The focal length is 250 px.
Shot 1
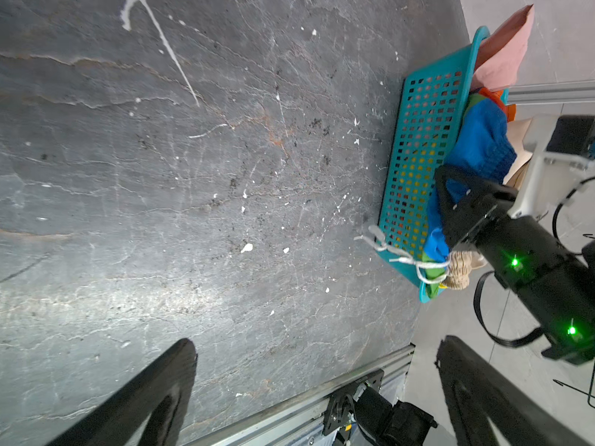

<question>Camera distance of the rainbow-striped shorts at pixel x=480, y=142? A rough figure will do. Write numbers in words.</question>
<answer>Two hundred sixty-three millimetres</answer>
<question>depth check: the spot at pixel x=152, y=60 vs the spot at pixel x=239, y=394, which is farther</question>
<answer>The spot at pixel x=239, y=394</answer>
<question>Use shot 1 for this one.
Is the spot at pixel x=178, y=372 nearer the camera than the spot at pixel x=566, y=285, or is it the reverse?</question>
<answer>The spot at pixel x=178, y=372</answer>
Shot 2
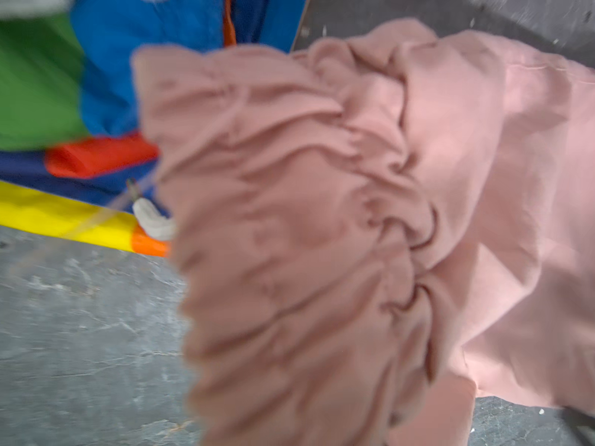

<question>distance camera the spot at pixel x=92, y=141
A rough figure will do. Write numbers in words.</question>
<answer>One hundred twenty-seven millimetres</answer>
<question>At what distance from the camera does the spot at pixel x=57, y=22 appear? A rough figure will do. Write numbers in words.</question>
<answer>One hundred ten millimetres</answer>
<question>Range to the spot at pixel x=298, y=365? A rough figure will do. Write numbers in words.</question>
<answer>Ninety-two millimetres</answer>
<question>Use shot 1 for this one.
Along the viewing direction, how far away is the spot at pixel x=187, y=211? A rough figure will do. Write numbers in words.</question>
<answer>Two hundred twelve millimetres</answer>
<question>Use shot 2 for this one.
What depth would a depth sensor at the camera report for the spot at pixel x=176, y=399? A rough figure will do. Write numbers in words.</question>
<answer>Two hundred twenty-one millimetres</answer>
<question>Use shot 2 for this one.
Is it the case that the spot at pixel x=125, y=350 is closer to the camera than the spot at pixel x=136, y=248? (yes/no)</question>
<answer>No</answer>
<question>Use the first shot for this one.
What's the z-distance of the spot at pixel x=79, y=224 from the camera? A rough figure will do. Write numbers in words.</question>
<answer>One hundred seventy-two millimetres</answer>
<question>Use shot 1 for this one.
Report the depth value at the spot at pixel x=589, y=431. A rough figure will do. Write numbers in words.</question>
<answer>Four hundred eighty-two millimetres</answer>
